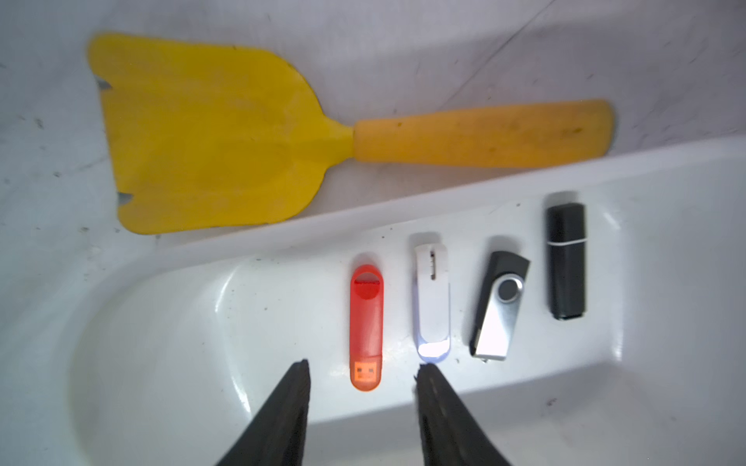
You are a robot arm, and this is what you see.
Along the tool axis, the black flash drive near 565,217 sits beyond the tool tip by 6 cm.
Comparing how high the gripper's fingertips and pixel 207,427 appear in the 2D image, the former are higher.
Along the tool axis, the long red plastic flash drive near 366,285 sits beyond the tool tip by 4 cm.
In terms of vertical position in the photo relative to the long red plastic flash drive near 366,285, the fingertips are further down.
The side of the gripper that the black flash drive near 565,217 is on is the right.
